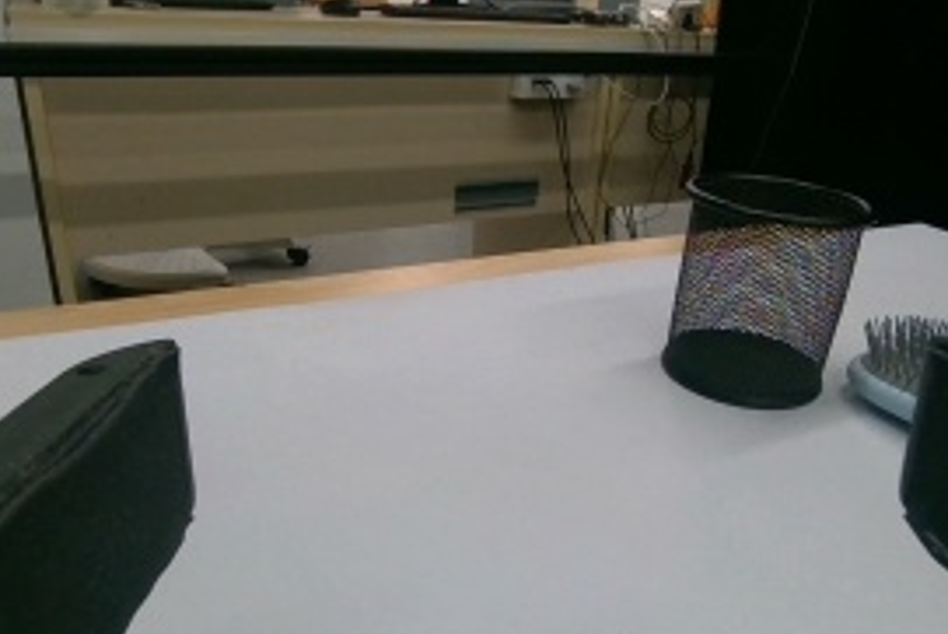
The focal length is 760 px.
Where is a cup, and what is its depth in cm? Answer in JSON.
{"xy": [774, 239], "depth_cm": 34.2}
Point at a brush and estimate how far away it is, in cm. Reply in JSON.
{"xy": [886, 369], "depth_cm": 39.2}
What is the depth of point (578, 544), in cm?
27.5
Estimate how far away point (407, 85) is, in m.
1.506
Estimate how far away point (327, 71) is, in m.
1.133
